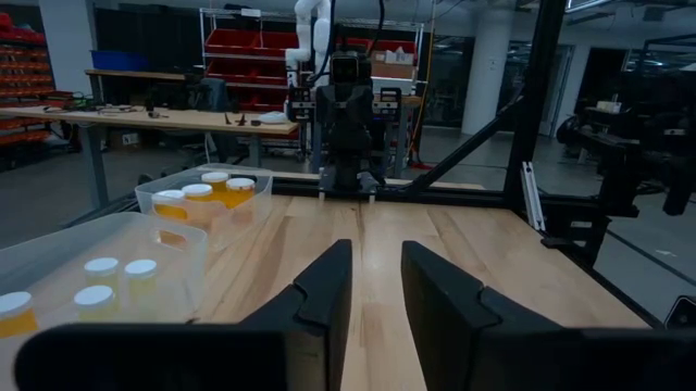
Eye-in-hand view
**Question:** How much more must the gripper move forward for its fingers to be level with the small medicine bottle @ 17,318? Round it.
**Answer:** Approximately 13 centimeters.

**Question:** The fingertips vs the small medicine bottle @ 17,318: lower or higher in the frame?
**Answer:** Higher.

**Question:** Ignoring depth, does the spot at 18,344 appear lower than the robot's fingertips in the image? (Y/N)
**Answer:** Y.

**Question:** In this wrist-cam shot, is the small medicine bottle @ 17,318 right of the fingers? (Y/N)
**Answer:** N

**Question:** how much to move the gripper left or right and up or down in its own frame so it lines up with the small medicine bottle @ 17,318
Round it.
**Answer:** Left by 28 centimeters; down by 13 centimeters.

